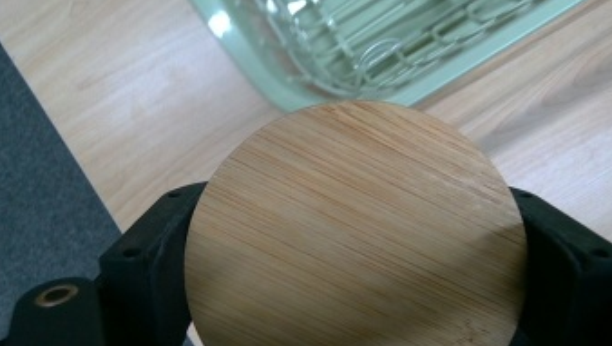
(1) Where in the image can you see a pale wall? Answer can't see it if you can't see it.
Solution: can't see it
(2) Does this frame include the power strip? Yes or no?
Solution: no
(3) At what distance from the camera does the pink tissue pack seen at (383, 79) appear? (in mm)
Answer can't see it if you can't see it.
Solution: can't see it
